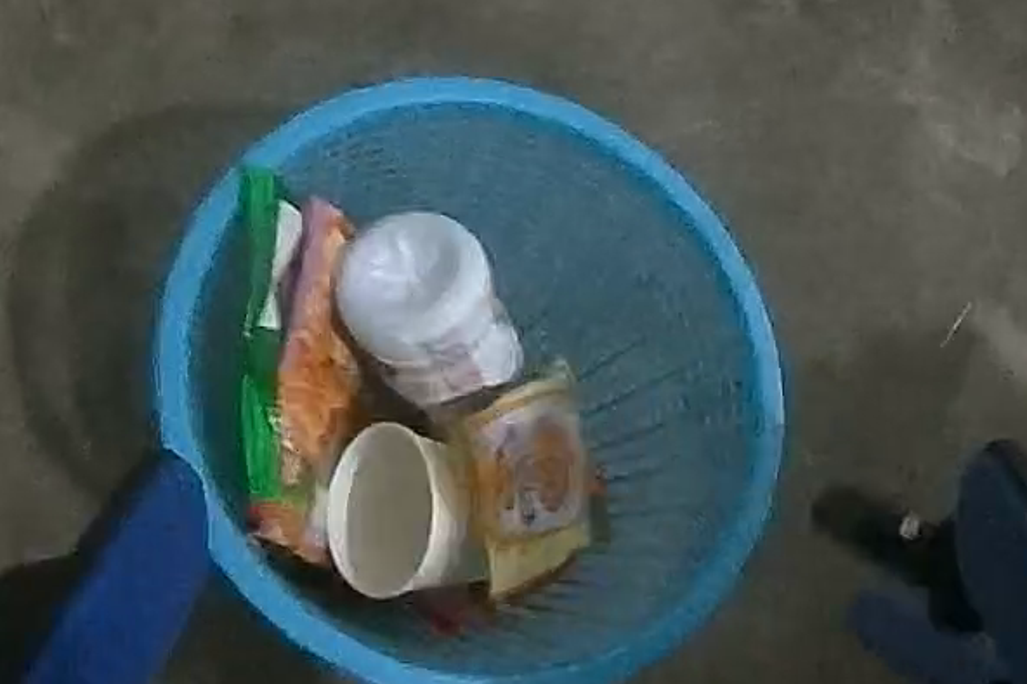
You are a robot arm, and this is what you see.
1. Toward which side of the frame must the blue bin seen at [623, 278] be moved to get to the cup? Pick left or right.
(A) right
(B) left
(B)
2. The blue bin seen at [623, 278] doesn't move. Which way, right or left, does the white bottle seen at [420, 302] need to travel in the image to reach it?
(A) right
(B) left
(A)
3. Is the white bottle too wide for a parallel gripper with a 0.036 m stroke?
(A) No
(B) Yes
(B)
